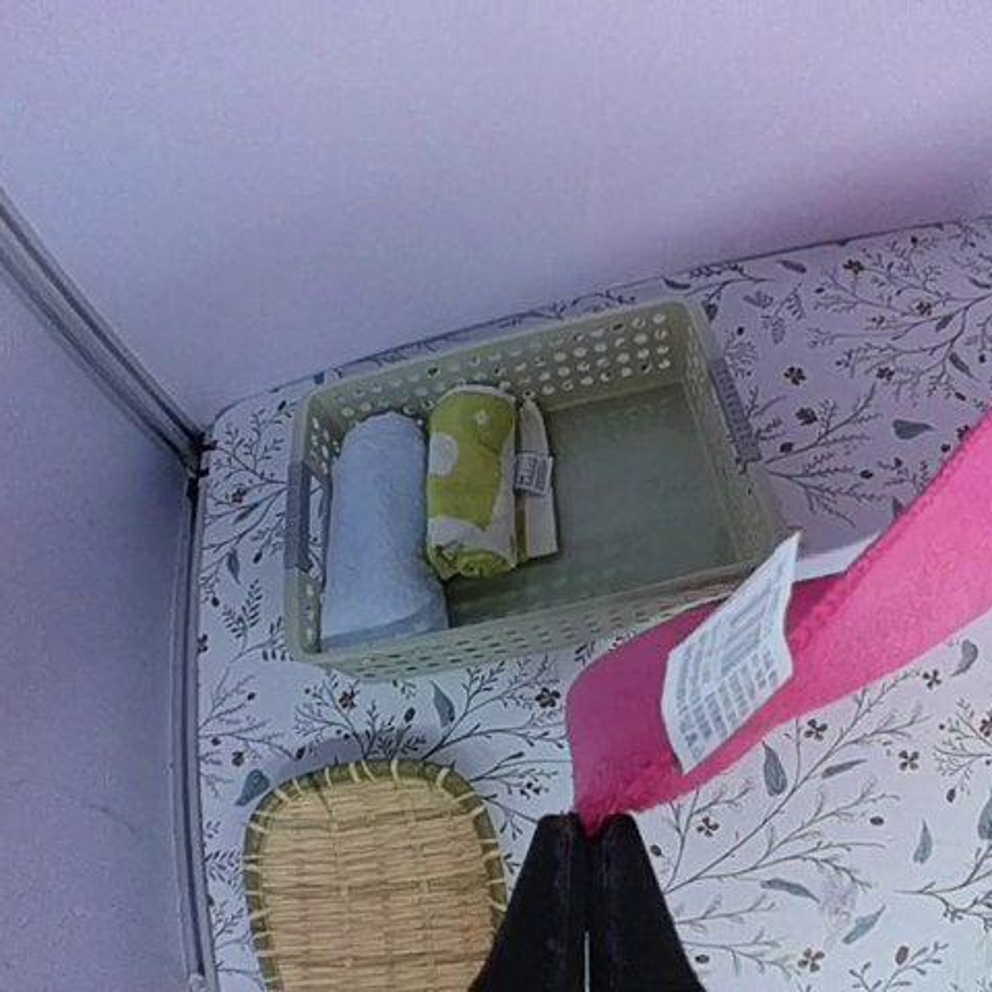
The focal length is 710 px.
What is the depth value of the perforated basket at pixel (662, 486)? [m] 0.493
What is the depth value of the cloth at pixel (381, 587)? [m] 0.414
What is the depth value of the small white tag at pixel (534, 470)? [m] 0.498
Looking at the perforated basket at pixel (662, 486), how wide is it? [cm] 29.7
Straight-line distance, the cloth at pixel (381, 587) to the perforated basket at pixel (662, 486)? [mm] 204
